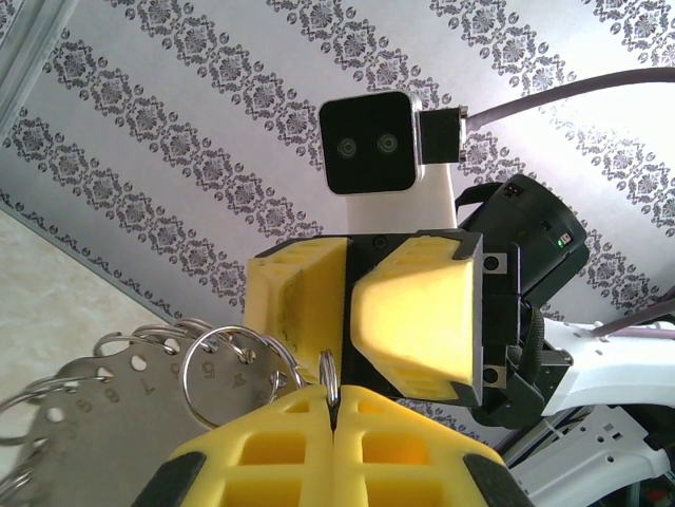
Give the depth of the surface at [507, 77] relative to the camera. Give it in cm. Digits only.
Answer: 58.9
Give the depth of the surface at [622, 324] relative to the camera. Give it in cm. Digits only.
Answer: 33.9
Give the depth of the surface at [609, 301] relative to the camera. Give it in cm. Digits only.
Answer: 69.6
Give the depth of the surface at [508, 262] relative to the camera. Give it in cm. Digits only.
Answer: 17.3
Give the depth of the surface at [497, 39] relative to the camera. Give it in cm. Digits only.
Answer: 57.4
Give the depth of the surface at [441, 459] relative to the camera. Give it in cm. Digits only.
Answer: 6.2
